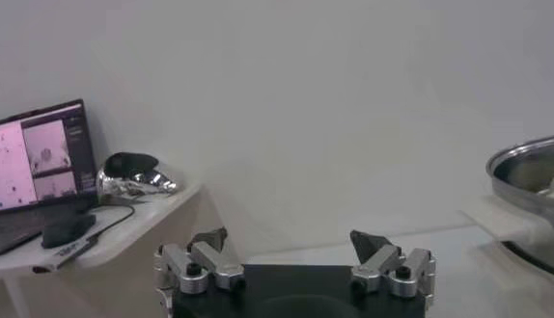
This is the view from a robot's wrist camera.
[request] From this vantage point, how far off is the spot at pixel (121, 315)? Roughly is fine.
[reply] 36 inches
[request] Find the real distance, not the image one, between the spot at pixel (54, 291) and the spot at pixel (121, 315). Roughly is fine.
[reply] 9 inches
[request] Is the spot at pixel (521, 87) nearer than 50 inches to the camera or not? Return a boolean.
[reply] True
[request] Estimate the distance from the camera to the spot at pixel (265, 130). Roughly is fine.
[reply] 28 inches
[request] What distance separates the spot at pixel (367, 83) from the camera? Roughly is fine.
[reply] 26 inches
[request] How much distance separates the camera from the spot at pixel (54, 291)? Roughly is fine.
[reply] 37 inches
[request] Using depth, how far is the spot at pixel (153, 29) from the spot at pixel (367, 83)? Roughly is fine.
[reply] 20 inches
